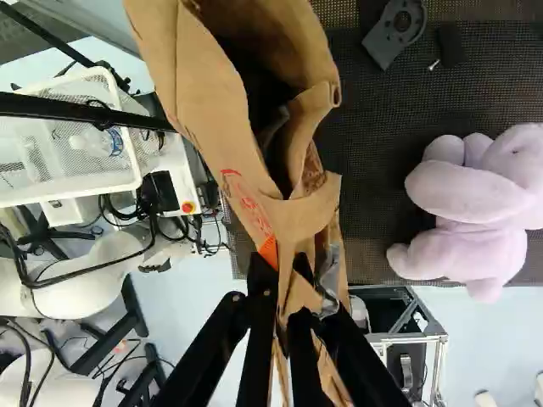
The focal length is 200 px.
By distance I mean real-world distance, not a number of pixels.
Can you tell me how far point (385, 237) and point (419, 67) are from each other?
31.8cm

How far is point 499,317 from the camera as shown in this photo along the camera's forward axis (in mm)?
1070

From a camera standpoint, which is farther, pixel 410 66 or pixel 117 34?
pixel 117 34

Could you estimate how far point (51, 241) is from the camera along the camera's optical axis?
1255 mm

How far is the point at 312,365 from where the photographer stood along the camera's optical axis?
8.8cm

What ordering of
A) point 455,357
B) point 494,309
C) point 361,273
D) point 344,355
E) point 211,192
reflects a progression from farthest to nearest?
point 455,357 > point 494,309 > point 211,192 > point 361,273 > point 344,355

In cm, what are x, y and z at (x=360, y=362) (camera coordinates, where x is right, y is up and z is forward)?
(3.6, -6.7, 8.9)

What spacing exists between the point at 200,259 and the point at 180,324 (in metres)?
0.608

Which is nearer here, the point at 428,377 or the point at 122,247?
the point at 122,247

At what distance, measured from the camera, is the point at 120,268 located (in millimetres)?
454

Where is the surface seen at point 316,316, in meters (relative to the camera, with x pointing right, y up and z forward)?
(0.023, -0.062, 0.120)

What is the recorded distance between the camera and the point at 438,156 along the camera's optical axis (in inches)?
13.61

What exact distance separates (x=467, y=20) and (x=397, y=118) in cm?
17.8

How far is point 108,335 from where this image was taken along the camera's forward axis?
1.259 meters

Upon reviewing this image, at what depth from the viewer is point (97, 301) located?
0.397 m

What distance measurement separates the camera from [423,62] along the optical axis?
0.333 meters

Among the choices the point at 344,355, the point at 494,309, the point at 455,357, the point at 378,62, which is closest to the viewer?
the point at 344,355

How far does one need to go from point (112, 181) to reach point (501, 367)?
2123 millimetres

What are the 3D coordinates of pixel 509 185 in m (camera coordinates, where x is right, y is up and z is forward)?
(0.261, 0.031, 0.220)

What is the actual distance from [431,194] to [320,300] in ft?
0.936

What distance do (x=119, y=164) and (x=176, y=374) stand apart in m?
0.577

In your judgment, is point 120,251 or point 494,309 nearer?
point 120,251

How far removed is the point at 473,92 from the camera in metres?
0.336
